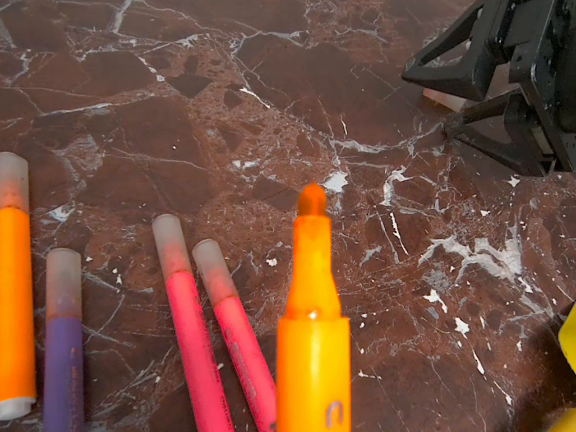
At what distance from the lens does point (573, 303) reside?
25.4 cm

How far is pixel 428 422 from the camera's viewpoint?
0.20 meters

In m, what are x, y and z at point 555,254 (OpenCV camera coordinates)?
(0.206, 0.028, 0.275)

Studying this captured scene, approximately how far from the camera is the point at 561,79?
20.4 cm

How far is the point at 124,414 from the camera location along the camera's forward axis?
180 millimetres

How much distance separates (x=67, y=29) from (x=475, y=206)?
1.089 ft

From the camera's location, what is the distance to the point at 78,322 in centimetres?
19.1

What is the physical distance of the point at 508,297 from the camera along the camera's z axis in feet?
0.81

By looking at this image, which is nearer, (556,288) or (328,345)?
(328,345)

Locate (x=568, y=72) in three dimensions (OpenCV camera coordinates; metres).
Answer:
(0.153, -0.073, 0.201)

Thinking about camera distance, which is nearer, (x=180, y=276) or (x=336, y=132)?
(x=180, y=276)

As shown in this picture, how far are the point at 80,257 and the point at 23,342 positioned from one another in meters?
0.05

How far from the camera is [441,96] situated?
33.3 cm

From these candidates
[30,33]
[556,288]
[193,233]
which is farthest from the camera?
[30,33]

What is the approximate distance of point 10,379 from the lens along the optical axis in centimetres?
16.9

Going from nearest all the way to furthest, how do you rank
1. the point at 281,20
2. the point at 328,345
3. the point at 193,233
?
1. the point at 328,345
2. the point at 193,233
3. the point at 281,20

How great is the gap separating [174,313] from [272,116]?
0.16 m

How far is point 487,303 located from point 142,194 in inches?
9.22

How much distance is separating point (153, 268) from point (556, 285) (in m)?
0.28

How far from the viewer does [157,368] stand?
0.633 ft

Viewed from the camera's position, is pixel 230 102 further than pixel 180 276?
Yes

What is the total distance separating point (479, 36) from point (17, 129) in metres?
0.28

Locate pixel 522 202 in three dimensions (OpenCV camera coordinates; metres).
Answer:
(0.191, -0.009, 0.296)
